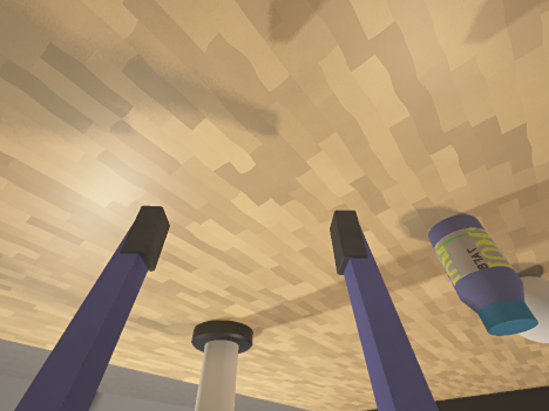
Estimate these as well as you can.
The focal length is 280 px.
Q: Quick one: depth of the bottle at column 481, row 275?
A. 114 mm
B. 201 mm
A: B
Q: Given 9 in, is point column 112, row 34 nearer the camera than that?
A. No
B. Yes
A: B
